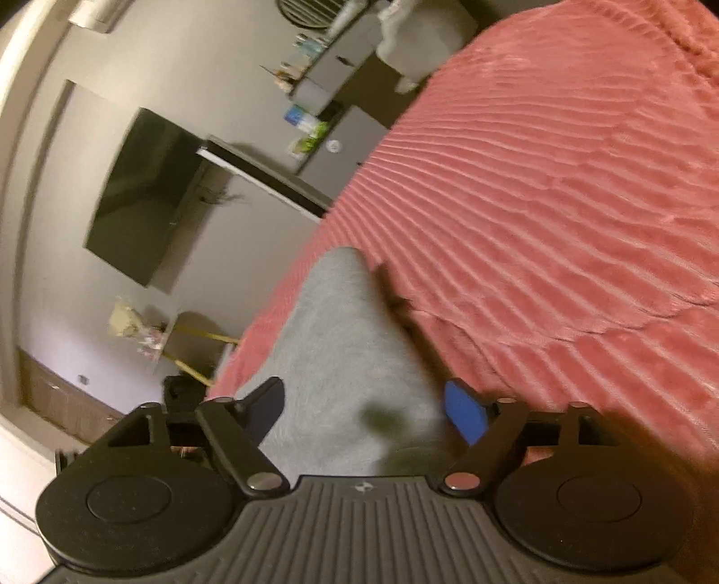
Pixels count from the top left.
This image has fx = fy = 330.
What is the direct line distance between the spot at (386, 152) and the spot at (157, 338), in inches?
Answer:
Straight line: 68.6 in.
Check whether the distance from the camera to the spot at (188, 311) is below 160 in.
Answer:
yes
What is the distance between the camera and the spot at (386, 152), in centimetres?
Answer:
47.6 cm, roughly.
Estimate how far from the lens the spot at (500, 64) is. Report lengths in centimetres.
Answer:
Depth: 29.2 cm.
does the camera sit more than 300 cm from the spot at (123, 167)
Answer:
no
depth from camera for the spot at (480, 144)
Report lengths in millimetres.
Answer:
It's about 261 mm away.
